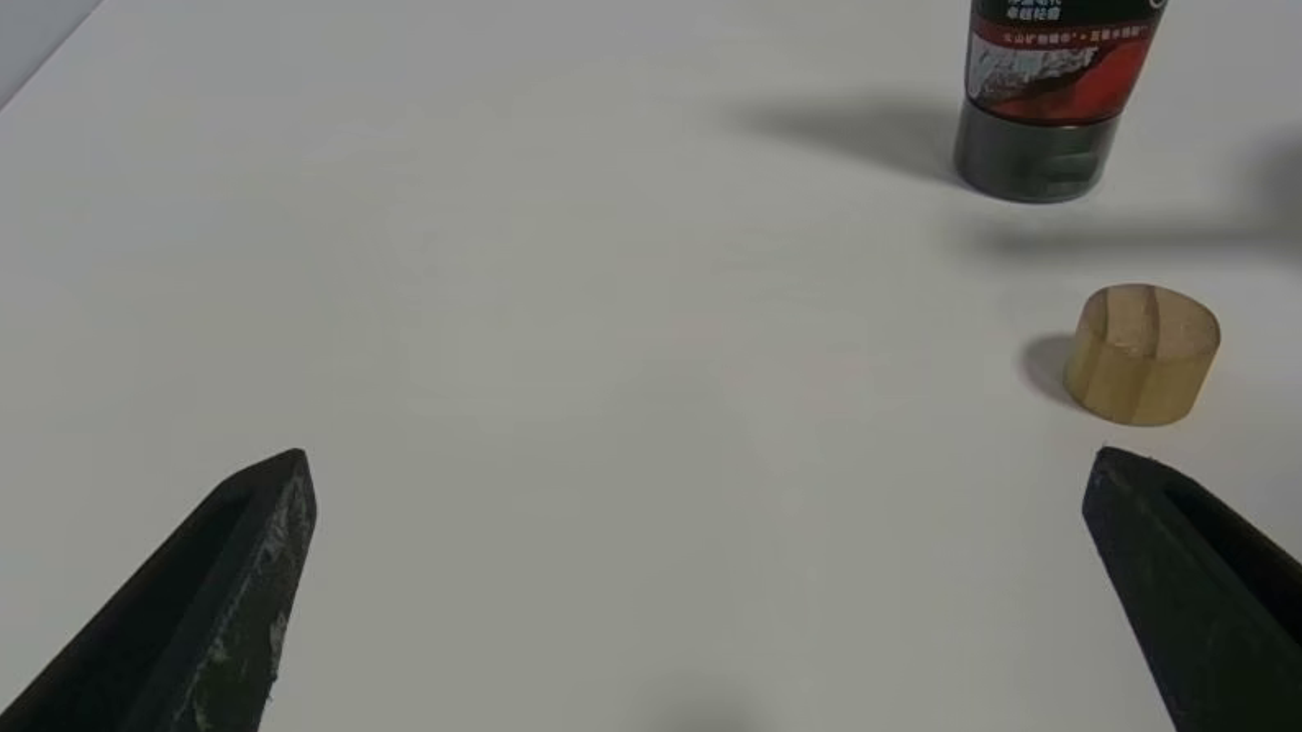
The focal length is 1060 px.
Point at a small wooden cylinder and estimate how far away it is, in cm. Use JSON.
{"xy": [1145, 348], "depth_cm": 24.8}
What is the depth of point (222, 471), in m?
0.261
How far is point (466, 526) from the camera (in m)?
0.244
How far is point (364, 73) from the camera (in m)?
0.418
